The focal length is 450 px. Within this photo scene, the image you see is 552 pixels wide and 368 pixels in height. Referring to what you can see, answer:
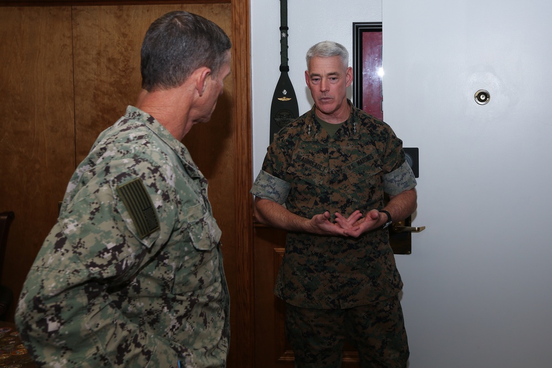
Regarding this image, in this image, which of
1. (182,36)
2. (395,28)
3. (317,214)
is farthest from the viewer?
(395,28)

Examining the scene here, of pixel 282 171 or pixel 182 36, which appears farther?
pixel 282 171

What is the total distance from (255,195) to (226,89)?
78 cm

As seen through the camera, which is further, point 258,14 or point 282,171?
point 258,14

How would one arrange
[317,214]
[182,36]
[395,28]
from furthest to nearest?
[395,28] > [317,214] > [182,36]

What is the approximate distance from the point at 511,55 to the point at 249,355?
1945 mm

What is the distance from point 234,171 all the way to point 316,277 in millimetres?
750

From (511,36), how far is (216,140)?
4.98ft

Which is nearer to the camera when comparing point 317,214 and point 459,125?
point 317,214

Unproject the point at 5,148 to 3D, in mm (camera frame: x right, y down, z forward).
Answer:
(-1505, -200, 2521)

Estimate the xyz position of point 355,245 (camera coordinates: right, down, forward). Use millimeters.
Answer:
(315, 246, 1800)

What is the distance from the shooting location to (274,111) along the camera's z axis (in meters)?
2.25

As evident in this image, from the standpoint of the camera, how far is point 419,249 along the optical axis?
7.18ft

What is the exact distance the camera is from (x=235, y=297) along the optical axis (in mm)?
2441

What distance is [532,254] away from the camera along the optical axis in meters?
2.12

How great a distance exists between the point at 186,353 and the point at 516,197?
1.77 meters

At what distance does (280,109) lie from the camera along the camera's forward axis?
2252 millimetres

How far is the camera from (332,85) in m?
1.81

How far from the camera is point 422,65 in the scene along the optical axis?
2.11 m

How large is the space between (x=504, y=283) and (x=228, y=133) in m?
1.56

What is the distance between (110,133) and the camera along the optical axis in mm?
941

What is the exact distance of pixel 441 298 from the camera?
219cm

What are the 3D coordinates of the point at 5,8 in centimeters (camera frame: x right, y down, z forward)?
(-147, -95, 245)
